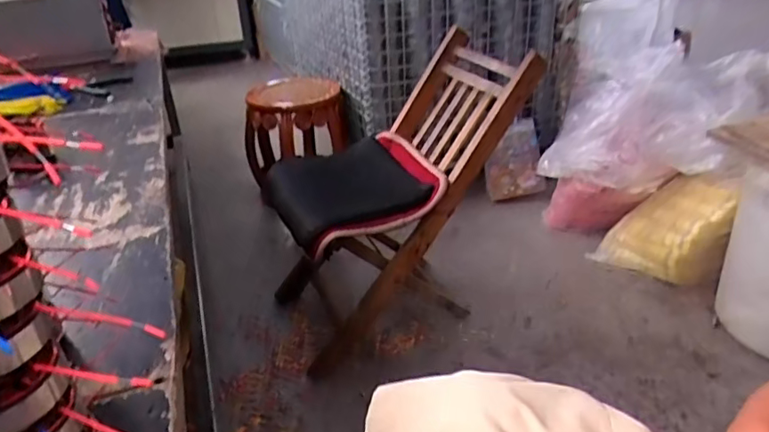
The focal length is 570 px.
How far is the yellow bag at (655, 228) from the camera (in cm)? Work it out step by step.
Endpoints: (604, 236), (719, 269)
True span ≈ 31.3 cm
Apparent span = √((719 − 604)² + (269 − 236)²) = 120 px
Depth = focal length × true span / apparent span = 570 × 31.3 / 120 = 148.7 cm
